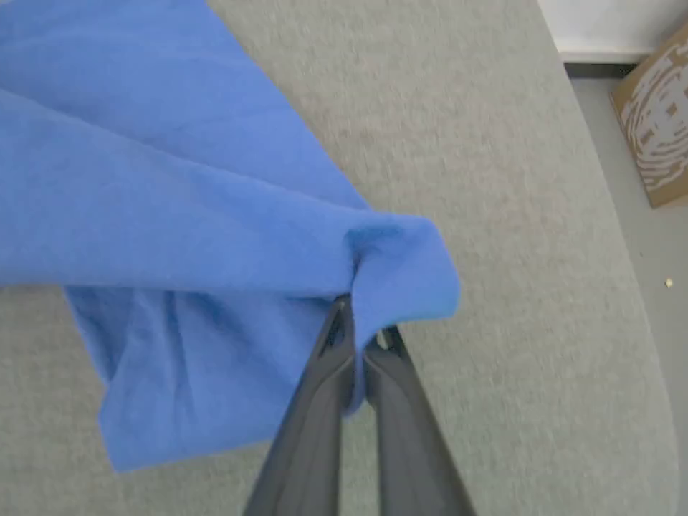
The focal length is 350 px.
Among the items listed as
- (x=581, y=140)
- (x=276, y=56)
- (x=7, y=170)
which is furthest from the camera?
(x=581, y=140)

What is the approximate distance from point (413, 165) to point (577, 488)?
0.159 metres

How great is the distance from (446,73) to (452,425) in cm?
17.5

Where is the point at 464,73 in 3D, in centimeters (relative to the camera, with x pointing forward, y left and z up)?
(19.0, -6.6, 10.2)

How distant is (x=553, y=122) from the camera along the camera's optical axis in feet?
0.633

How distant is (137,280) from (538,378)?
0.163 metres

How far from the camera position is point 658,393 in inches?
6.36

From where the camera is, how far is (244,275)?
119 mm

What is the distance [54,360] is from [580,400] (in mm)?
213

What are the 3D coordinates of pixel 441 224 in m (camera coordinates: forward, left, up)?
(0.160, -0.045, 0.015)

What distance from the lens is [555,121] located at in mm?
194

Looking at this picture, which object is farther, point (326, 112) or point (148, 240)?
point (326, 112)

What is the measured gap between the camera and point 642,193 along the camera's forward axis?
2.046 ft

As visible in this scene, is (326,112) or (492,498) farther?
(326,112)

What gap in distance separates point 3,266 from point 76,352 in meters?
0.037

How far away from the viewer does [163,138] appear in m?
0.142

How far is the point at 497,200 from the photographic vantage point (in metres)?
0.169

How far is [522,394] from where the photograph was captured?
5.79 inches

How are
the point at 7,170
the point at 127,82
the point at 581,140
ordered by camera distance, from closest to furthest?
the point at 7,170 → the point at 127,82 → the point at 581,140

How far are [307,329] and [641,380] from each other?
0.165 meters

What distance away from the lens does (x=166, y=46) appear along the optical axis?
0.151 meters

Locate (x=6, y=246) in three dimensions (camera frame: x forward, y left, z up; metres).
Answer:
(0.115, 0.109, 0.004)

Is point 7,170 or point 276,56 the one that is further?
point 276,56
